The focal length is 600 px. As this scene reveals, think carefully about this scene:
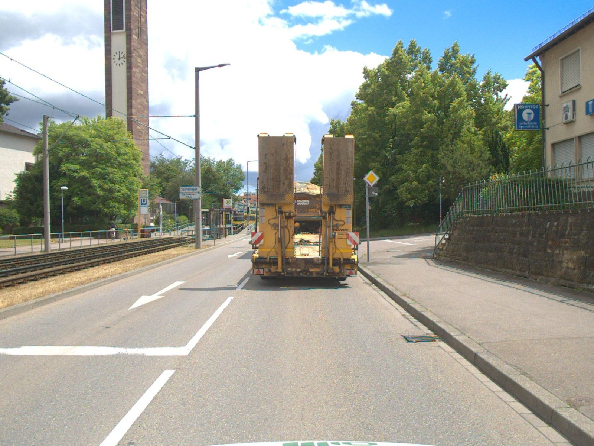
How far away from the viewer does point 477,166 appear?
22.1 m

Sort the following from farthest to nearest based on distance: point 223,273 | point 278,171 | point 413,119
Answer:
point 413,119
point 223,273
point 278,171

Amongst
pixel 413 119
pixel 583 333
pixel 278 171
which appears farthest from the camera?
pixel 413 119

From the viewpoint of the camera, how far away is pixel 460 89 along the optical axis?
4355cm

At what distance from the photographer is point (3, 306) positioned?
10678 mm

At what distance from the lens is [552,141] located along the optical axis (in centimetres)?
2392

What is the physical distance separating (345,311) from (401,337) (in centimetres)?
233

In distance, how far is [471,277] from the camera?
1421cm

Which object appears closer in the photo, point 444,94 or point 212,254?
point 212,254

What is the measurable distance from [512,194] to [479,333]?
12642 millimetres

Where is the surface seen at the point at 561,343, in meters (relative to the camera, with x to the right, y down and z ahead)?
(3.02, 1.31, 6.84)

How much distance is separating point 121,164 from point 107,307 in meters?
49.6

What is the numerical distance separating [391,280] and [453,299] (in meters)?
3.67

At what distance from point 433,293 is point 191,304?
465 centimetres

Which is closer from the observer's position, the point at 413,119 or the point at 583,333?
the point at 583,333

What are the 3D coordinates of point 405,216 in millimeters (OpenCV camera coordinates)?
(8928, -542, 49217)

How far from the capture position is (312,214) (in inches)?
985

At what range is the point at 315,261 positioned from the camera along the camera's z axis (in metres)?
14.1

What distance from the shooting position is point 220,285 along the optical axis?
47.9 feet

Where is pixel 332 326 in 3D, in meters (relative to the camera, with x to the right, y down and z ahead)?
(0.53, 1.49, 9.04)

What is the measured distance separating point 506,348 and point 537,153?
2088 cm

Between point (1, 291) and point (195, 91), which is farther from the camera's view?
point (195, 91)

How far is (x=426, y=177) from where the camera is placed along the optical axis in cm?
4318
